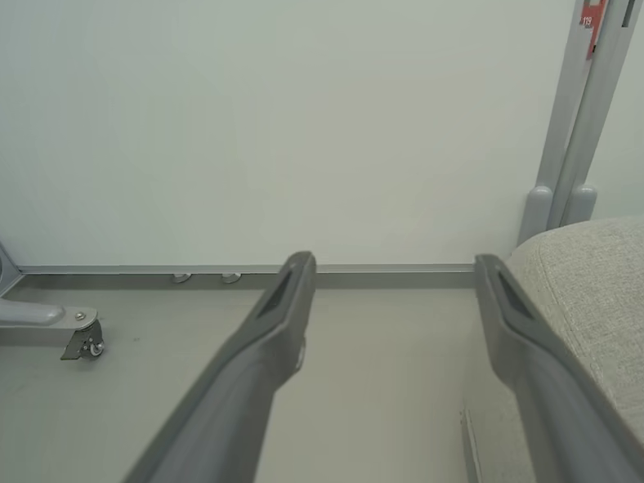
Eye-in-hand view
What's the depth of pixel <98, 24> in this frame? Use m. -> Pixel <98, 24> has a depth from the camera of 0.54 meters.
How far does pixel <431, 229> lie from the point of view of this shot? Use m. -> The distance between the lens and pixel <431, 229> is 0.66 meters.
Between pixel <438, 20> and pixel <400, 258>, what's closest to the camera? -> Of pixel <438, 20> and pixel <400, 258>, the lower depth value goes to pixel <438, 20>.
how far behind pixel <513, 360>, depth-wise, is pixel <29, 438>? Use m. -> The range offset of pixel <29, 438> beyond pixel <513, 360> is 0.55 meters.
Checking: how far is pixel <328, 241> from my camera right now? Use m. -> The z-distance from the camera to pixel <328, 241> is 0.70 meters.
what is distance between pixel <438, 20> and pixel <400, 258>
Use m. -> The distance of pixel <438, 20> from pixel <400, 258> is about 0.39 meters.
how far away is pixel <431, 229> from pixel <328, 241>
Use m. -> The straight-line distance between pixel <328, 241> and pixel <431, 229> is 0.18 meters.
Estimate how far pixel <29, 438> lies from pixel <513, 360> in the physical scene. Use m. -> distance from pixel <513, 360> to pixel <29, 438> is roughly 0.76 meters
